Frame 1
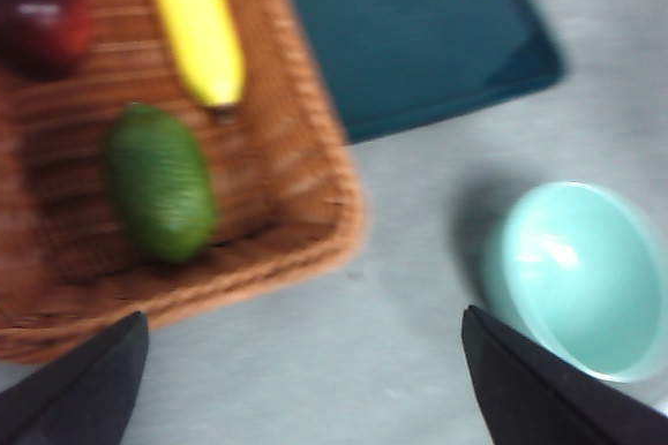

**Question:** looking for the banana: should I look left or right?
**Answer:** left

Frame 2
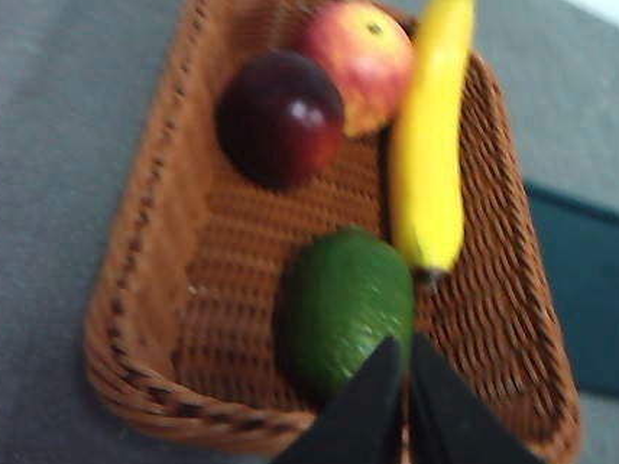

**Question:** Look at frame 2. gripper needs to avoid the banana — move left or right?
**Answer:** left

